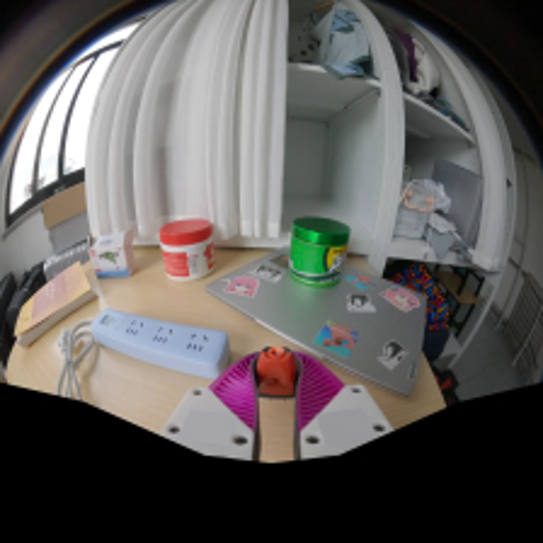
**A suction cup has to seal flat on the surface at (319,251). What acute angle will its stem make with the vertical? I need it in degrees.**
90

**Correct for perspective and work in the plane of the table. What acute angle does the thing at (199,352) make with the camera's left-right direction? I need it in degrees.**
4

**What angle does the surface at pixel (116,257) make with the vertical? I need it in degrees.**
3

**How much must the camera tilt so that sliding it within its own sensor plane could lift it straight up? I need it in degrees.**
29

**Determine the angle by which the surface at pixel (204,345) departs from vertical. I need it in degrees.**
88

